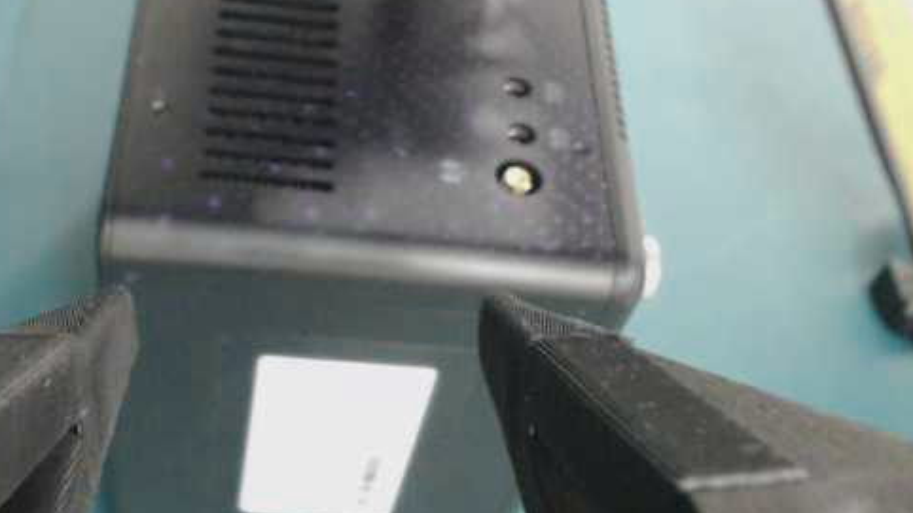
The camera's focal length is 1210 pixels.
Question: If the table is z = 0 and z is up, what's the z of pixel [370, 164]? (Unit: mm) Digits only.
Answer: 187

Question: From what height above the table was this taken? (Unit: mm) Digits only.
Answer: 387

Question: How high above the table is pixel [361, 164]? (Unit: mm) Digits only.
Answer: 187

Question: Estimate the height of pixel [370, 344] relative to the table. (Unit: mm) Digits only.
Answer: 156

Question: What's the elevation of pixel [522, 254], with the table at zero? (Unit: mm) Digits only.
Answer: 186

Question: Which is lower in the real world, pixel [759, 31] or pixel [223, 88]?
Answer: pixel [759, 31]

